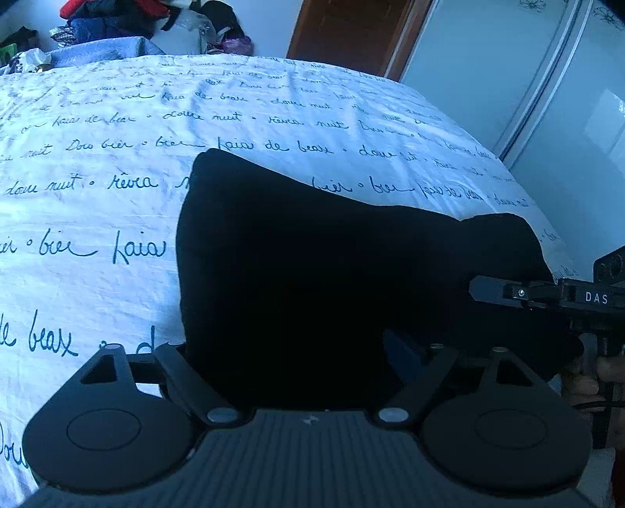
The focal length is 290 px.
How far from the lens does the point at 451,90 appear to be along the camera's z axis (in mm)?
901

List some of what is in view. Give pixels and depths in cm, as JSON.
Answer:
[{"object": "brown door", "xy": [351, 31], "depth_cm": 174.7}, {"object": "white bedsheet", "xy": [97, 218], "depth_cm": 16.1}]

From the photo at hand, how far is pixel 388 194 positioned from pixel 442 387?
0.216 meters

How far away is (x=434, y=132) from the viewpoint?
0.427 meters

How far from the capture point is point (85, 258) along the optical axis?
0.460ft

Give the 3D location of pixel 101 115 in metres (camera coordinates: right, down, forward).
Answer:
(-0.243, -0.172, 0.243)

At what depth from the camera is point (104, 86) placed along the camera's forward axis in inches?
11.95

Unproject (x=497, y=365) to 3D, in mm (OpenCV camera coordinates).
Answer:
(59, 32, 74)

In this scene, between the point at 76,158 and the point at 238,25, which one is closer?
the point at 76,158

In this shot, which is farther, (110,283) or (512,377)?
(110,283)

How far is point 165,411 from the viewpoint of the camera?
57 mm

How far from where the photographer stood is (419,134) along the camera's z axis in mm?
399

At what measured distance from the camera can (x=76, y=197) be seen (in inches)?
6.52

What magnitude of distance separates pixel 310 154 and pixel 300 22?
219.8cm

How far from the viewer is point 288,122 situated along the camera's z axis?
312mm

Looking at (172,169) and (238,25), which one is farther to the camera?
(238,25)

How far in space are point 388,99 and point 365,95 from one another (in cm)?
5.3

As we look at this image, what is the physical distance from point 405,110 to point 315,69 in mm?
210
